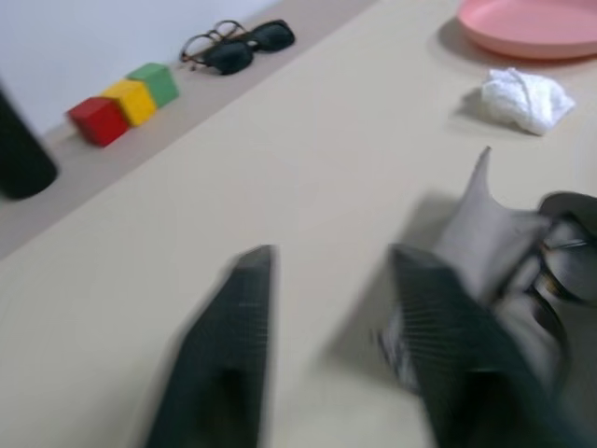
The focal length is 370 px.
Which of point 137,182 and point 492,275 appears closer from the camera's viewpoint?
point 492,275

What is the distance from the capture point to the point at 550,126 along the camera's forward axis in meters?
0.30

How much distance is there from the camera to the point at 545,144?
296mm

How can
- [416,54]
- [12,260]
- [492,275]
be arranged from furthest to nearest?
[416,54] → [12,260] → [492,275]

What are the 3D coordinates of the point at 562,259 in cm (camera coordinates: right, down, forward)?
(14.9, 2.0, 20.8)

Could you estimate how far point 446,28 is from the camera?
1.545 feet

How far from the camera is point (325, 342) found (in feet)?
0.70

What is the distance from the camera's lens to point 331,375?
0.654ft

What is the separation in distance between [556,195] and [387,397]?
18.2 cm

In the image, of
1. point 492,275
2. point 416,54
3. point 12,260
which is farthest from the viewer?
point 416,54

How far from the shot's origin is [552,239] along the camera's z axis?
0.715 ft

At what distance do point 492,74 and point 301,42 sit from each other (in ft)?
0.98

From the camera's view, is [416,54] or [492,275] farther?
[416,54]

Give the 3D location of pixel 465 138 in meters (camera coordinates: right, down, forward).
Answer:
(0.145, -0.076, 0.320)

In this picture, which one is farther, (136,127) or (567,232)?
(136,127)

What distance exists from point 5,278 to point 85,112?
0.20 meters

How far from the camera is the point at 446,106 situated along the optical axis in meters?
0.36

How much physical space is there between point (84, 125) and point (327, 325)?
0.38 m

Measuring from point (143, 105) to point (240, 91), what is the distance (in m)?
0.12

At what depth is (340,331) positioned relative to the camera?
8.46 inches

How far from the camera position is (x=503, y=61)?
39.2 cm

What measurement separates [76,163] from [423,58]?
419mm

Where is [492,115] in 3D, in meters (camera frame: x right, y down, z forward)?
(0.172, -0.098, 0.325)
